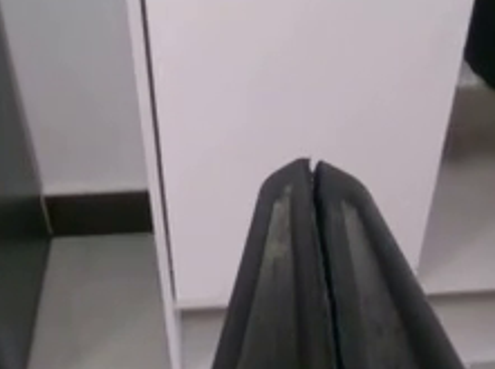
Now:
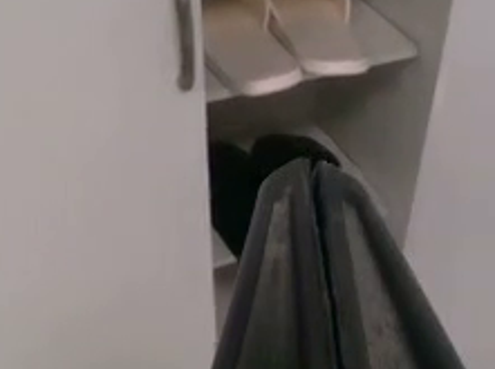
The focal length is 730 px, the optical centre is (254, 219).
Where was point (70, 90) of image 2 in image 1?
out of view
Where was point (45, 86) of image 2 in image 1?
out of view
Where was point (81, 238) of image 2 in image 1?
out of view
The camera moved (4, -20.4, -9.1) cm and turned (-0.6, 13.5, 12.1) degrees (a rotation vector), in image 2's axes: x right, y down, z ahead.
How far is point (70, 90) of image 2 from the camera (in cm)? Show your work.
In image 1: out of view, so can't triangulate
Depth by eye: about 53.7 cm
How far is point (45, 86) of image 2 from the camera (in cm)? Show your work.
In image 1: out of view, so can't triangulate
Depth by eye: about 52.7 cm
